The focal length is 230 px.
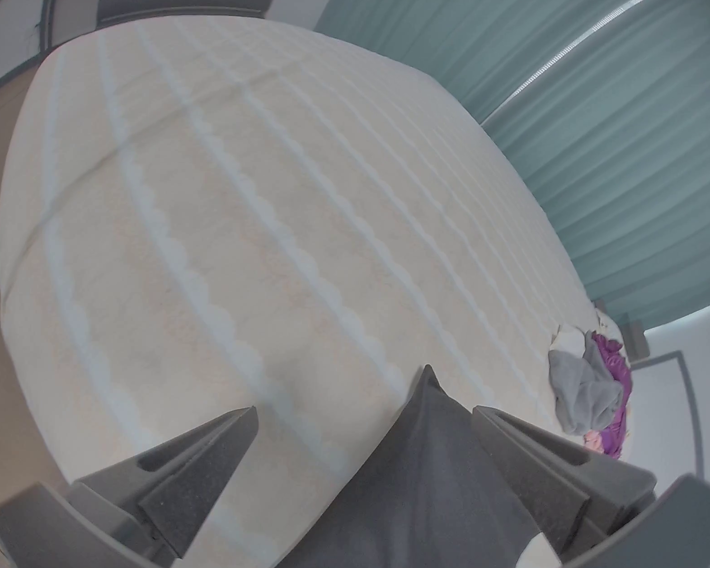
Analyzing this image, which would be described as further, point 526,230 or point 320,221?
point 526,230

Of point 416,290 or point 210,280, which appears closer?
point 210,280

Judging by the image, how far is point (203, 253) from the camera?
0.474ft

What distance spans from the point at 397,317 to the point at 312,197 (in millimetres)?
135

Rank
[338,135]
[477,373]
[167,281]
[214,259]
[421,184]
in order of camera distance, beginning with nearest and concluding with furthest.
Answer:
[167,281]
[214,259]
[477,373]
[338,135]
[421,184]

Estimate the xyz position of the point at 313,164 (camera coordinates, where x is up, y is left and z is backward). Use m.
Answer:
(0.124, 0.044, -0.229)

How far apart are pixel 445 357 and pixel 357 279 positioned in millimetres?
115

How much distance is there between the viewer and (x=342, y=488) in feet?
0.404

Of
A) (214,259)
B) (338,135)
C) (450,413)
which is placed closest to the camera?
(214,259)

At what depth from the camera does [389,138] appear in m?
0.337

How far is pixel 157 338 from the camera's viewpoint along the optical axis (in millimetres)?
111

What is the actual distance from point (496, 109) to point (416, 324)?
59.17 inches

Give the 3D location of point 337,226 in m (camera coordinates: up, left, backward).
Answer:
(0.052, 0.016, -0.211)

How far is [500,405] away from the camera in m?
0.227

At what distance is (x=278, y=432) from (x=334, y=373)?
0.054m

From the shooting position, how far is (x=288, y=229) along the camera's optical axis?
18.5 centimetres

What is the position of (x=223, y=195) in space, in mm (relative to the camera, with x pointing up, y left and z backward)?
(71, 105, -168)

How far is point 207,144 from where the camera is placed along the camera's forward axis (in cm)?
17.8

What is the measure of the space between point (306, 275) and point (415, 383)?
12.6 cm

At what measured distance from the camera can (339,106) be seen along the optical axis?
310mm

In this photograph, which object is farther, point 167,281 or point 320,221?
point 320,221

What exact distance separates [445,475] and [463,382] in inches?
3.72

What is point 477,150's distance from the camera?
0.628m
